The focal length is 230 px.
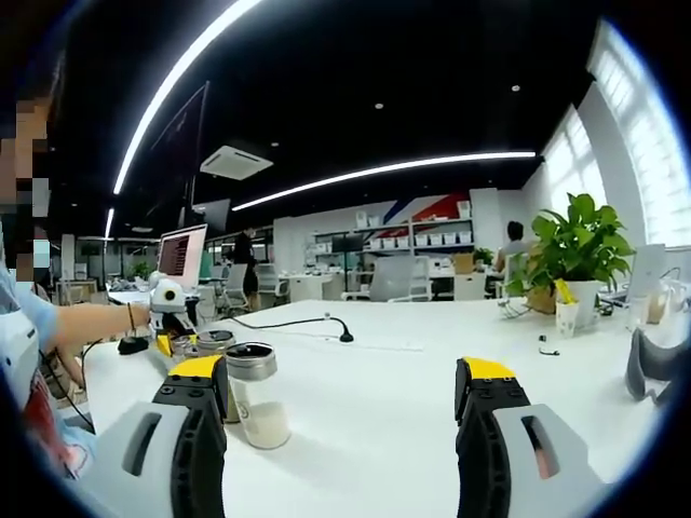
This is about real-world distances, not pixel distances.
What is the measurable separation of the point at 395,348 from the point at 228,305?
297.2cm

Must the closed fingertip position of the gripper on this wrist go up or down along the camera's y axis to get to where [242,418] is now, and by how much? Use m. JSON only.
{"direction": "down", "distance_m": 0.115}

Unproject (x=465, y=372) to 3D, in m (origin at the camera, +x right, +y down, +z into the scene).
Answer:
(0.059, 0.056, 0.089)

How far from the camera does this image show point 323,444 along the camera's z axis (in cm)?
19.5

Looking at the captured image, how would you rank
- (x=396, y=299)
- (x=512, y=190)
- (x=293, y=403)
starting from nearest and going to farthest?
(x=293, y=403)
(x=396, y=299)
(x=512, y=190)

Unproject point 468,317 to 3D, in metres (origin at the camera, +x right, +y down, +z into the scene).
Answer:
(0.426, 0.204, 0.681)

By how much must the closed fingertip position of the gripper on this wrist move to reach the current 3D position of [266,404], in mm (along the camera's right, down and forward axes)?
(-89, 91, 58)

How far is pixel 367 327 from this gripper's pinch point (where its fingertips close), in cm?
60.3

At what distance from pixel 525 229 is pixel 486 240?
103.9cm

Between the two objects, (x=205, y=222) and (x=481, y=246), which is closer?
(x=205, y=222)

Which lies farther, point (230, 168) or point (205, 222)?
point (230, 168)

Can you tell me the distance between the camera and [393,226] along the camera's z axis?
5.226 m

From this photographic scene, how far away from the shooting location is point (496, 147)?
9.266ft

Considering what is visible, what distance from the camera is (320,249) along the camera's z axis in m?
5.424

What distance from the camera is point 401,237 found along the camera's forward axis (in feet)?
16.901

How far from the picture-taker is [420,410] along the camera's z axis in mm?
246

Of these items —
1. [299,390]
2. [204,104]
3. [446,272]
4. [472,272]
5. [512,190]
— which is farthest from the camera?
[512,190]

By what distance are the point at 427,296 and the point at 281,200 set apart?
3958 millimetres

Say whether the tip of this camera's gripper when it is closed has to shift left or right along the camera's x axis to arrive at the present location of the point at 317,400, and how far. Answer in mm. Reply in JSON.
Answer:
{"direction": "left", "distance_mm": 50}

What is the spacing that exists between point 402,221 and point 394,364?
16.627ft

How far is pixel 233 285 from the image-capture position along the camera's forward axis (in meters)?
3.019

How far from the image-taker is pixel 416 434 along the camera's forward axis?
0.199 m

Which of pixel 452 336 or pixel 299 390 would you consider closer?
pixel 299 390

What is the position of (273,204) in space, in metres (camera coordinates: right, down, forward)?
(-1.673, -1.294, 5.195)

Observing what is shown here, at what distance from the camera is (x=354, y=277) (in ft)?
16.796

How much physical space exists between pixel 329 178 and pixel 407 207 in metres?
2.192

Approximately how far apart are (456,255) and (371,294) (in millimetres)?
1351
